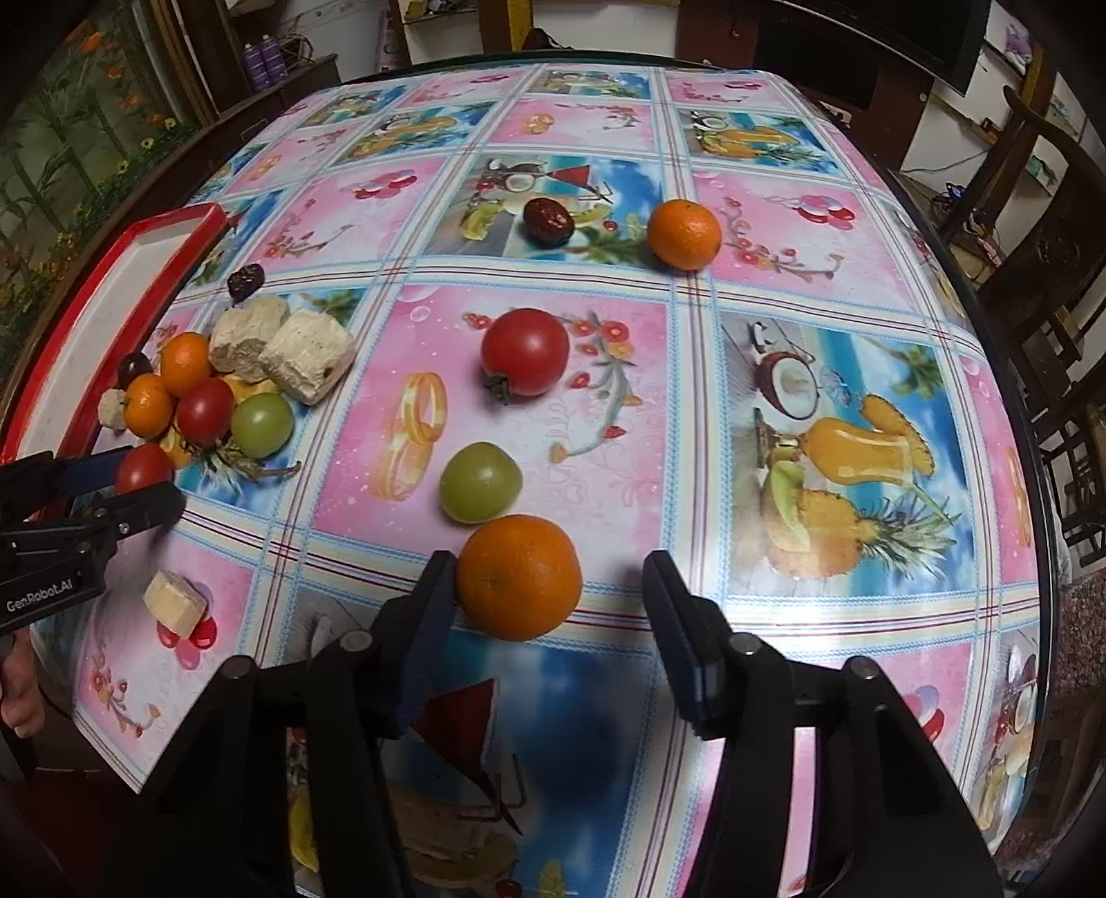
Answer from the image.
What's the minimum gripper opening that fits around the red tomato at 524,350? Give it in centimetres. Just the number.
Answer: 3
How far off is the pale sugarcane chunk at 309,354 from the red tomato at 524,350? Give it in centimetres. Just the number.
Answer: 8
